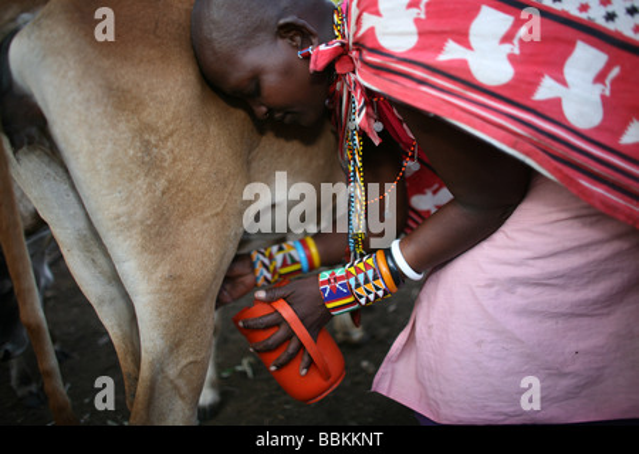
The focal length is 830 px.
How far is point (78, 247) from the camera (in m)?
1.146
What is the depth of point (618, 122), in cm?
92.0
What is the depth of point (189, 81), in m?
1.107
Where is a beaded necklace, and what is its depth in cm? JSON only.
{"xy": [357, 159], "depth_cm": 115.0}
